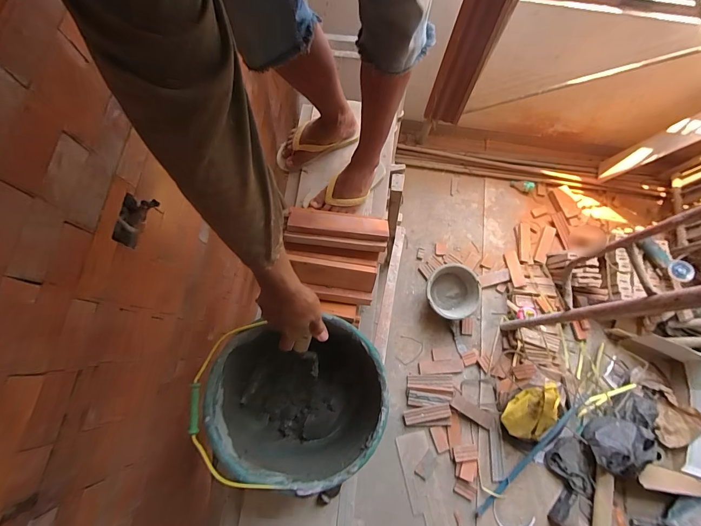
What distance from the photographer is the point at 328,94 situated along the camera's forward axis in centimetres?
82.2

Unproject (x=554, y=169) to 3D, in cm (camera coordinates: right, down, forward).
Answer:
(120.1, -54.9, 198.7)

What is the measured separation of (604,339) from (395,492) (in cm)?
132.1

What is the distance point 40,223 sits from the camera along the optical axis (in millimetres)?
490

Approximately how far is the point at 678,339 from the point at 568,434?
0.740 m

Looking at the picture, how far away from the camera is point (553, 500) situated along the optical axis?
5.125ft

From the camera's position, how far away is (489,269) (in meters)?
1.893

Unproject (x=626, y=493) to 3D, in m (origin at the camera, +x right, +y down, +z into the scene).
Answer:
(1.292, 1.082, 1.584)

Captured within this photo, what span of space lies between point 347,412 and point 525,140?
6.443ft

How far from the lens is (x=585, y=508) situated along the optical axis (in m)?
1.499

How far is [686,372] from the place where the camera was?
65.67 inches

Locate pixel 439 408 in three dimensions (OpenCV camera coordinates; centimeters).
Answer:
(43.2, 70.7, 163.9)

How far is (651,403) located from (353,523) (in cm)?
166.7

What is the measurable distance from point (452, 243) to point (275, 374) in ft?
4.873

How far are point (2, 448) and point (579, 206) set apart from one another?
2475 mm

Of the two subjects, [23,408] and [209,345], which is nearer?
[23,408]

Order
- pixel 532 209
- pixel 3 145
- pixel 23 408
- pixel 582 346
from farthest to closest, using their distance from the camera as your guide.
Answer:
pixel 532 209, pixel 582 346, pixel 23 408, pixel 3 145

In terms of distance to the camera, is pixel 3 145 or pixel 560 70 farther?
pixel 560 70

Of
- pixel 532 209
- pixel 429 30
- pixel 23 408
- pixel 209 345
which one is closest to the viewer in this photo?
pixel 23 408

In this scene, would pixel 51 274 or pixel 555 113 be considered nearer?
pixel 51 274

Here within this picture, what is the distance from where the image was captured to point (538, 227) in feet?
6.485

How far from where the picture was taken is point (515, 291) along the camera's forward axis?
181.7 cm

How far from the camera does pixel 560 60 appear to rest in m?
1.589
